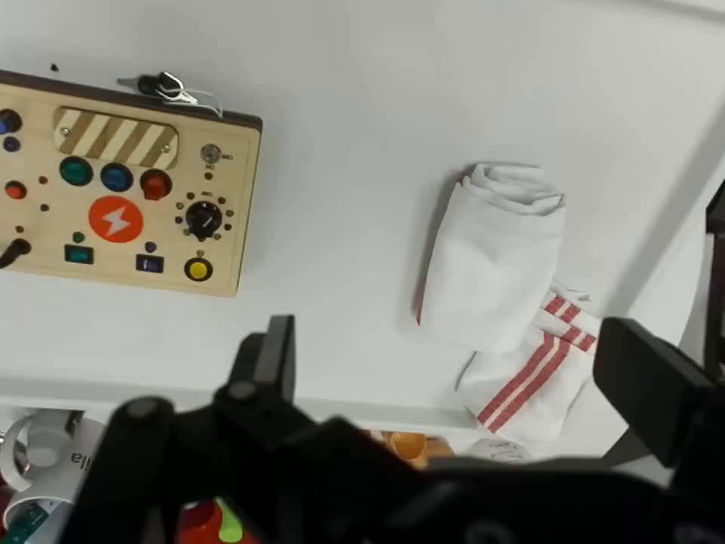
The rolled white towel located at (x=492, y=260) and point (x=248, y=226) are 20.7 centimeters apart.
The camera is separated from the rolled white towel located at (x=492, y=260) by 47.0 centimeters.
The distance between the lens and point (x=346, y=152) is 44.3 centimeters.
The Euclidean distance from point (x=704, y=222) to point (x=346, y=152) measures 34.7 centimeters.
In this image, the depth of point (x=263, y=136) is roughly 42.7 centimeters.
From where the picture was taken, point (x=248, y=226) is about 46.7 centimeters away.
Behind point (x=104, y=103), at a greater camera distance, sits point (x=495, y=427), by 22.5 centimeters.
